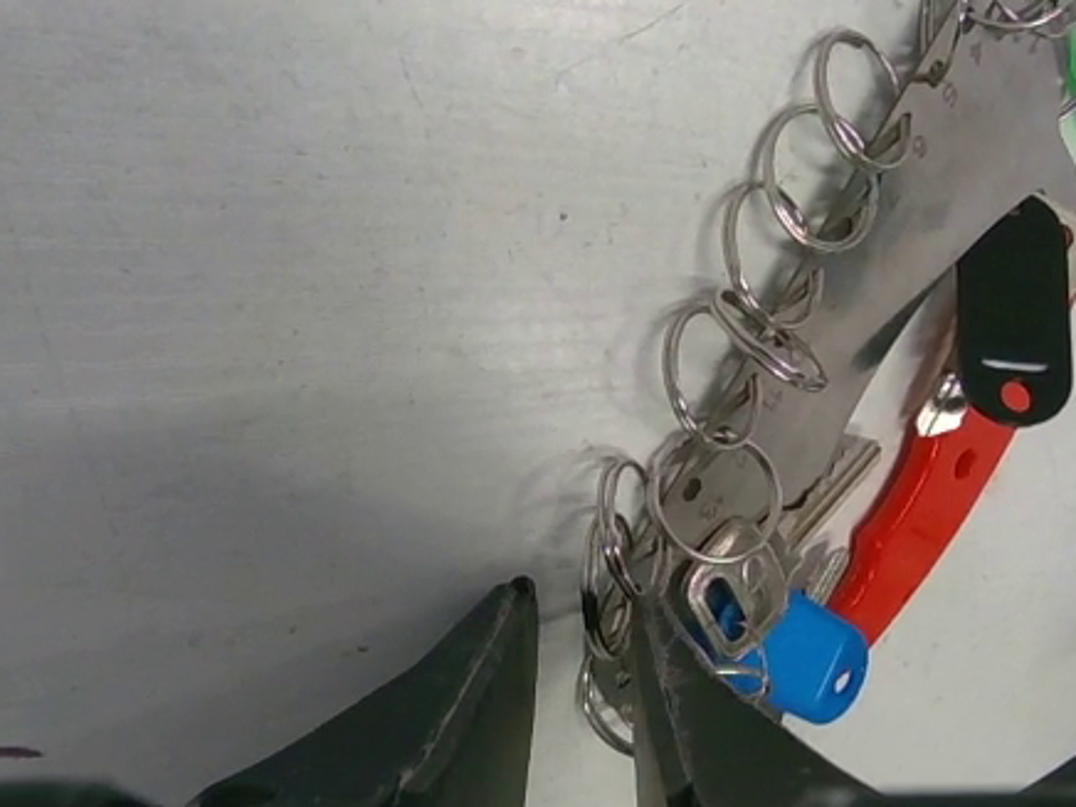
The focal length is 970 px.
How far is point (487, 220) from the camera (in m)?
0.13
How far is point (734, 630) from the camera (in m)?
0.18
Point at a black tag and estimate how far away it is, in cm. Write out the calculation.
Pixel: (1013, 277)
Edge pixels: (1008, 216), (1016, 426)
Size in the image = sqrt((1016 - 1008)**2 + (426 - 216)**2) = 210 px
Physical size ~ 4.1 cm
Depth = focal length * physical size / size in the image = 970 * 4.1 / 210 = 18.9 cm
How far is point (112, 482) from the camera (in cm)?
10.8
